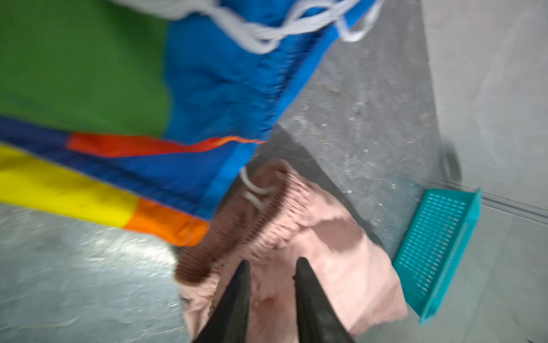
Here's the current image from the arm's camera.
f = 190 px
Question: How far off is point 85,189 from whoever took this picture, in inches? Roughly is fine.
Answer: Approximately 4 in.

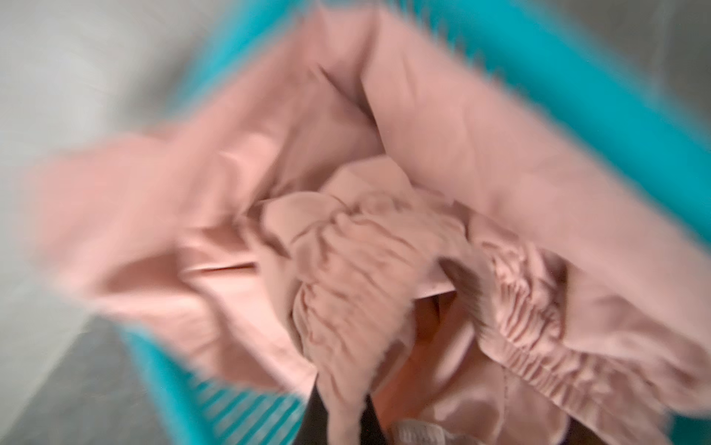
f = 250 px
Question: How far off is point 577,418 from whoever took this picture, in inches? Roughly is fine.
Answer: Approximately 4 in.

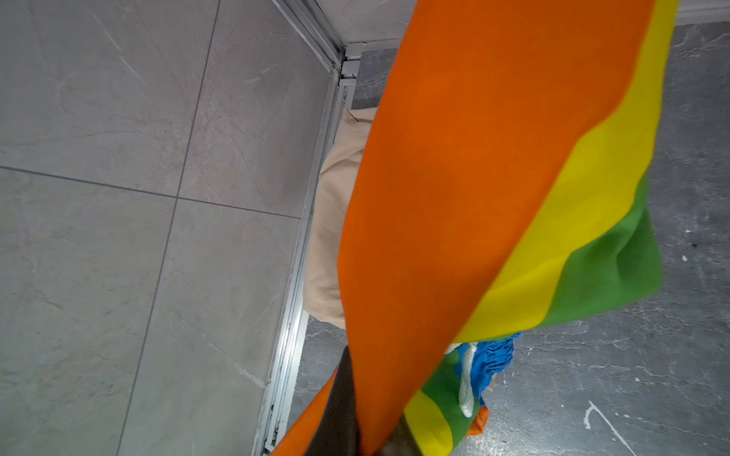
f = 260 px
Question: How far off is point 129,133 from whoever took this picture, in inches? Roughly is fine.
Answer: Approximately 9 in.

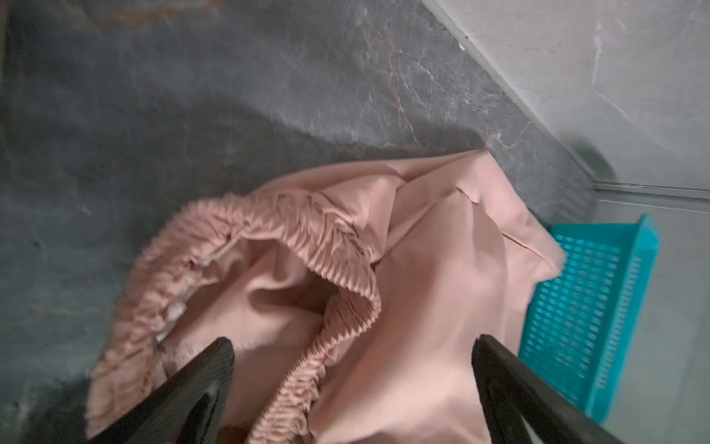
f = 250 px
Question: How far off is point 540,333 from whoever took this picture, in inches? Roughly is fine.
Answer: Approximately 16 in.

